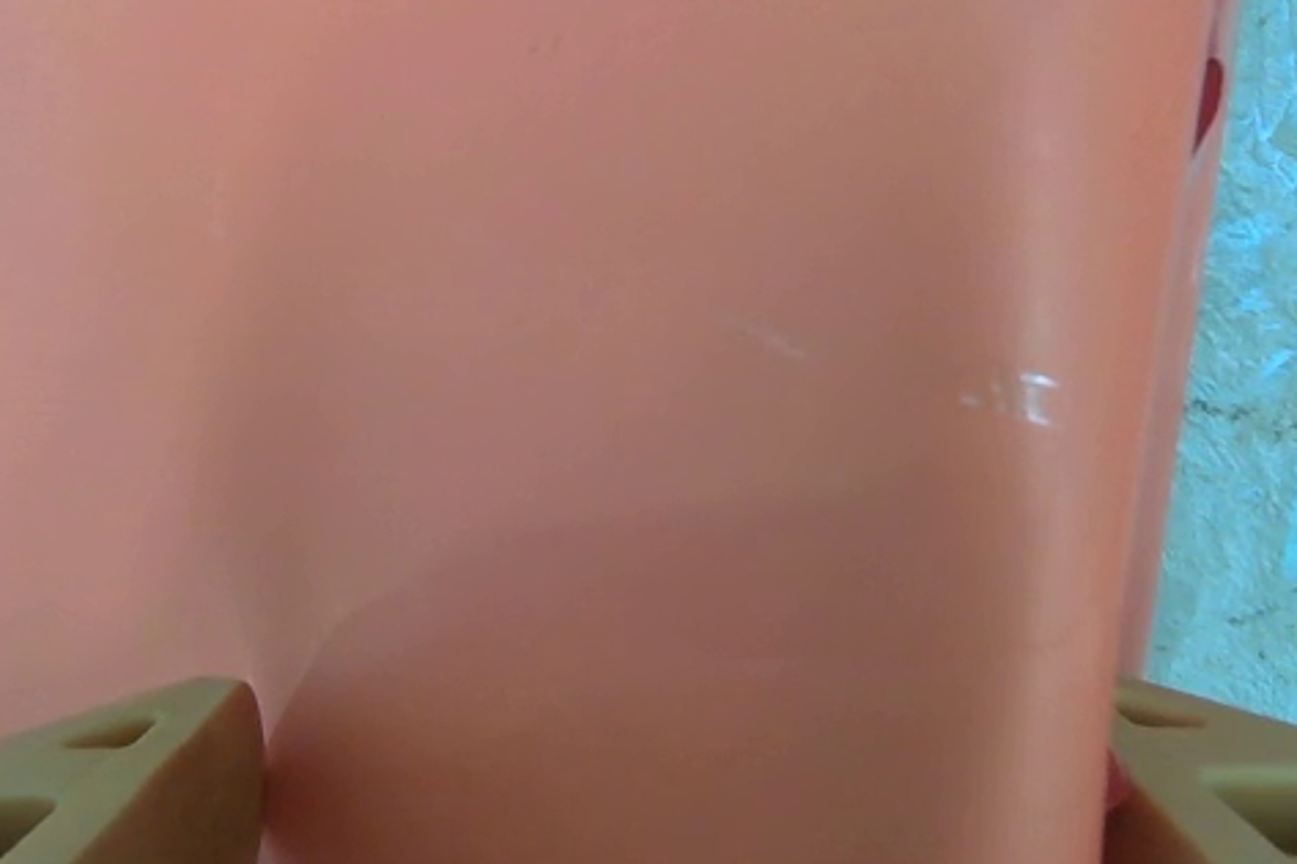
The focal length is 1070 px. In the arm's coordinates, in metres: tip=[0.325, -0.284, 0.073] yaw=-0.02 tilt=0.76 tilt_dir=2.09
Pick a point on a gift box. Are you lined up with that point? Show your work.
Gift box: pixel (574, 223)
Where the gripper would land if lowered vertically: (623, 715)
Error right in the image ~ 0.003 m
Error up in the image ~ 0.040 m
Image right, in the arm's axes = (cos(yaw), sin(yaw)) = (cos(-0.02), sin(-0.02)) = (1.000, -0.020)
Image up, in the arm's axes = (-sin(yaw), cos(yaw)) = (0.020, 1.000)
Move = error right * image right + error up * image up = 0.003 * (1.000, -0.020) + 0.040 * (0.020, 1.000) = (0.004, 0.040) m
Goal = tip + move = (0.325, -0.284) + (0.004, 0.040) = (0.329, -0.244) m
Distance to move = sqrt(0.004**2 + 0.040**2) = 0.040 m
Lined up (within 0.02 m)? 0.040 >= 0.02, so no
